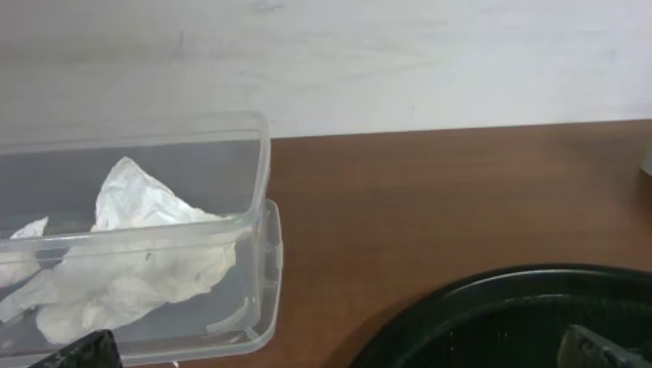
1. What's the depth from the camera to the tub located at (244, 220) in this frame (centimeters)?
about 26.1 cm
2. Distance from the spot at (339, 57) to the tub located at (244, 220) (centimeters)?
about 37.5 cm
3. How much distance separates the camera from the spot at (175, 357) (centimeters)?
about 30.3 cm
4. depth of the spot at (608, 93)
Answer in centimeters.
about 62.0 cm
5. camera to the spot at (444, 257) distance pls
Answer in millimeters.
about 387 mm
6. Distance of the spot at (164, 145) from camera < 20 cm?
no
